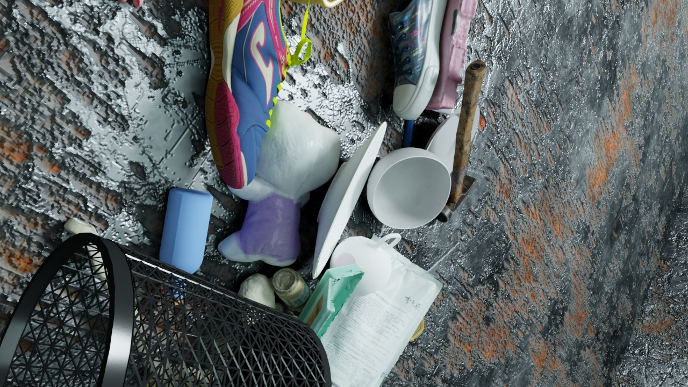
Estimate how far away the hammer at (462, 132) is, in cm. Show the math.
Edges: (480, 60), (448, 220)
Real span across the line of sight ≈ 27.5 cm
Apparent span = sqrt((480 - 448)^2 + (220 - 60)^2) = 163 px
Focal length ≈ 490 px
Distance = focal length * real span / apparent span = 490 * 27.5 / 163 = 82.7 cm
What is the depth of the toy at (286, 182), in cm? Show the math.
Edges: (310, 115), (245, 262)
Real span across the line of sight ≈ 20.4 cm
Apparent span = sqrt((310 - 245)^2 + (262 - 115)^2) = 161 px
Distance = focal length * real span / apparent span = 490 * 20.4 / 161 = 62.1 cm
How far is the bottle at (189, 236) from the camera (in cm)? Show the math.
Edges: (193, 189), (181, 270)
Real span across the line of sight ≈ 9.3 cm
Apparent span = sqrt((193 - 181)^2 + (270 - 189)^2) = 82 px
Distance = focal length * real span / apparent span = 490 * 9.3 / 82 = 55.6 cm
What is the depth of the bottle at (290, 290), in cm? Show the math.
Edges: (276, 272), (305, 303)
Real span across the line of sight ≈ 5.9 cm
Apparent span = sqrt((305 - 276)^2 + (303 - 272)^2) = 42 px
Distance = focal length * real span / apparent span = 490 * 5.9 / 42 = 68.8 cm
